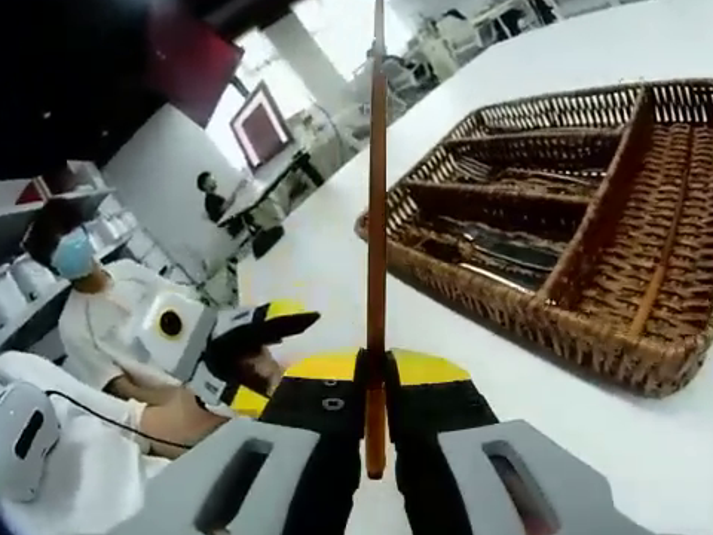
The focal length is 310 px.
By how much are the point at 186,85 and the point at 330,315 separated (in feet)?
3.133

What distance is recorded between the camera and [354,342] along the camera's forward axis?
11.78 inches

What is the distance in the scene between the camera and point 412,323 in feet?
0.880

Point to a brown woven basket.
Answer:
[679, 329]

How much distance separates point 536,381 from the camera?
158mm

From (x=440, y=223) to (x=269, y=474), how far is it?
311mm

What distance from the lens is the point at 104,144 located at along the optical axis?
2.820 metres

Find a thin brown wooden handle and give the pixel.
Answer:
(376, 180)

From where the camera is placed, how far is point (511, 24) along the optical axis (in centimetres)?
246.8

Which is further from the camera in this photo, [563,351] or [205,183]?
[205,183]

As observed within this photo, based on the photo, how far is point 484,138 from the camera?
30.4cm

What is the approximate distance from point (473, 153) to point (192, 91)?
0.954m

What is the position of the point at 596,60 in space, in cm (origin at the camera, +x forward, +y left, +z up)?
(33.8, -42.4, 34.3)

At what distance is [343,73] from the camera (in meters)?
3.520

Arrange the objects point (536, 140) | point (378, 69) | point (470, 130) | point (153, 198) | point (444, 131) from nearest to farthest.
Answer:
point (378, 69) < point (536, 140) < point (470, 130) < point (444, 131) < point (153, 198)

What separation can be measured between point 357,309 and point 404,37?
445.5 centimetres

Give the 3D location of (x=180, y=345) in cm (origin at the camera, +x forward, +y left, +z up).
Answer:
(24.8, 15.8, -7.6)

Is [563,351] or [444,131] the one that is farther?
[444,131]

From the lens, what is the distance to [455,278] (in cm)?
19.8
